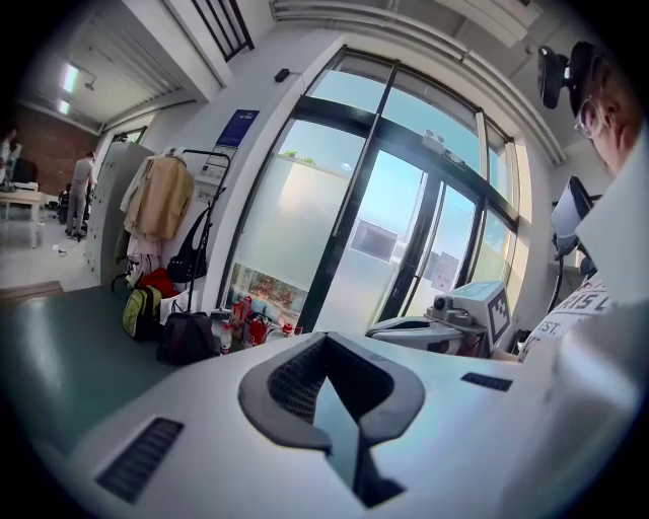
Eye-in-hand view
Input: Estimate the real-world distance between the spot at pixel (x=375, y=203) and the spot at pixel (x=460, y=271). Answer in m. A rough figure will do.
Output: It comes to 1.3 m.
Input: Give the 3D distance separating the spot at pixel (x=319, y=309) and the spot at pixel (x=283, y=138). Answer in m. A rough figure will do.
Output: It comes to 1.9 m.
Input: Locate a coat rack and estimate the distance from the camera (m).
Output: (x=210, y=209), 0.9 m
